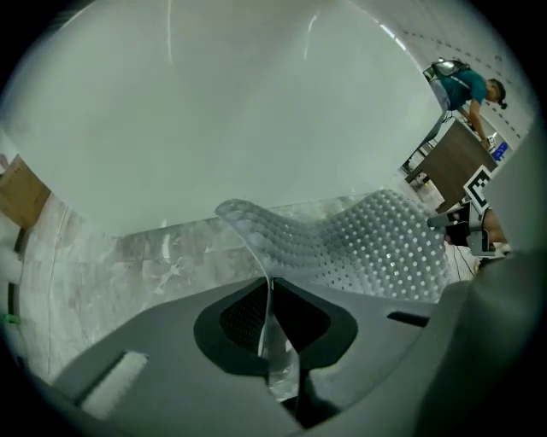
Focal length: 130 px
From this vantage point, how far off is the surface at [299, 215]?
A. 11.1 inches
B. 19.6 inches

B

